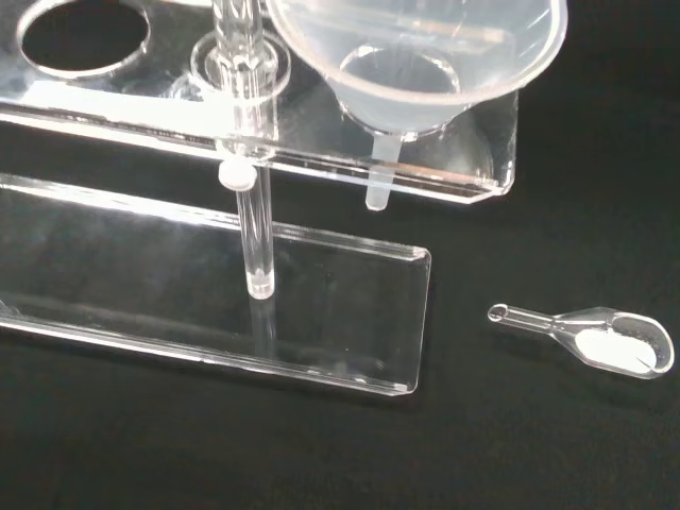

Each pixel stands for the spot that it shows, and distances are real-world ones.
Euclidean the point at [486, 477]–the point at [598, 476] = 0.061 m.
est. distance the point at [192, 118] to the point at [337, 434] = 0.200 m.
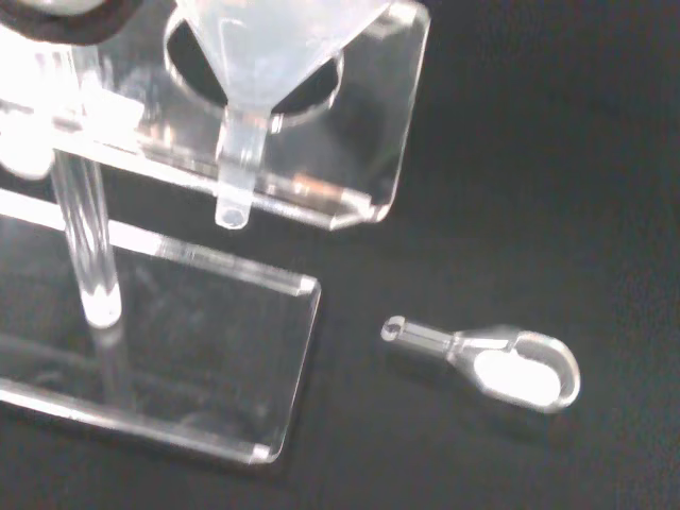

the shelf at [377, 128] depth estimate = 0.170 m.
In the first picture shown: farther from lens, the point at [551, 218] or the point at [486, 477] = The point at [551, 218].
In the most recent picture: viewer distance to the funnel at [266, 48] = 0.153 m.
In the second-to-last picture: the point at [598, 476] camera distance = 0.351 m.
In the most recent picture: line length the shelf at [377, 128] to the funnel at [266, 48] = 0.036 m.
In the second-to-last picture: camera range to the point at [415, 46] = 0.227 m.
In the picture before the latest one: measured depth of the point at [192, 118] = 0.220 m.
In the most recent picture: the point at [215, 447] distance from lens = 0.297 m.
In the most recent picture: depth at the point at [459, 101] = 0.449 m.
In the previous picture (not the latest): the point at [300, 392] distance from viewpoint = 0.361 m.
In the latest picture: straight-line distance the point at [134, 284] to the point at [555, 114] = 0.311 m.
